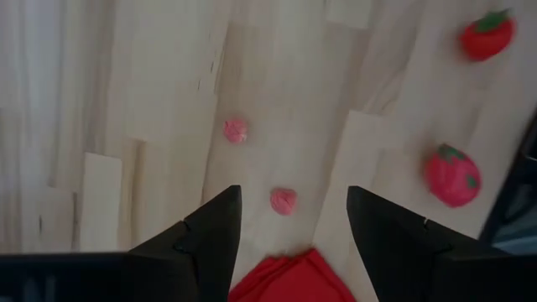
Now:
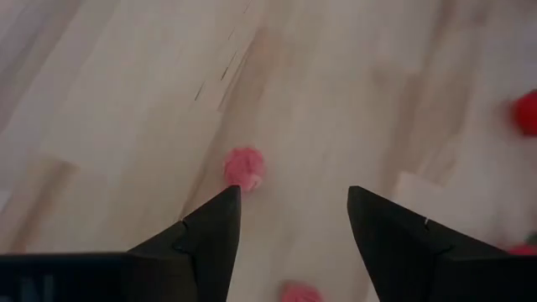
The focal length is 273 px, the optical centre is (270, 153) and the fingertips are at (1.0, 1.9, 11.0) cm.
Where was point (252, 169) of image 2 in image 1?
[240, 132]
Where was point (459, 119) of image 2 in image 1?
[405, 57]
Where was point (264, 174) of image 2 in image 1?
[248, 132]
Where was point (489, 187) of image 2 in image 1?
[429, 110]
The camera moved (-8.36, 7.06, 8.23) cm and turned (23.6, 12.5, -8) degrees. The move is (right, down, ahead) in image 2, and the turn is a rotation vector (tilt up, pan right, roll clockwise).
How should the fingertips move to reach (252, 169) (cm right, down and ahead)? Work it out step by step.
Same point in image 1: (240, 132)
Lens distortion: small
Corrected for the turn = (240, 132) rotated by (-23.6, -12.5, 8) degrees = (168, 241)
Parallax in x = 168 − 252 = -84 px
Pixels from centre = 168 − 270 = -102 px
Depth = (focal length × move right − pixels from centre × move ahead) ÷ parallax = (273 × (-8.36) − (-102) × 8.23) ÷ (-84) = (-2282.28 − (-839.46)) ÷ (-84) = -1442.82 ÷ (-84) = 17.2 cm
Right of the camera = (x − centre x) × depth ÷ focal length = (252 − 270) × 17.2 ÷ 273 = -1.1 cm
Down from the camera = (y − centre y) × depth ÷ focal length = (169 − 153) × 17.2 ÷ 273 = 1.0 cm
Offset = (right, down, depth) − fingertips = (-1.1, 1.0, 17.2) − (1.0, 1.9, 11.0) = (-2.1, -0.9, 6.2) cm
Between the fingers? no
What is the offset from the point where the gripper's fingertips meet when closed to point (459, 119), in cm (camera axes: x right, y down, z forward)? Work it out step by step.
Same point in image 1: (405, 57)
Lens distortion: small
Corrected for the turn = (405, 57) rotated by (-23.6, -12.5, 8) degrees = (336, 189)
Parallax in x = 336 − 459 = -123 px
Pixels from centre = 336 − 270 = 66 px
Depth = (focal length × move right − pixels from centre × move ahead) ÷ parallax = (273 × (-8.36) − 66 × 8.23) ÷ (-123) = (-2282.28 − 543.18) ÷ (-123) = -2825.46 ÷ (-123) = 23.0 cm
Right of the camera ≈ 16.2 cm
Down from the camera ≈ -2.9 cm
Offset = (right, down, depth) − fingertips = (16.2, -2.9, 23.0) − (1.0, 1.9, 11.0) = (15.2, -4.8, 12.0) cm
Between the fingers? no
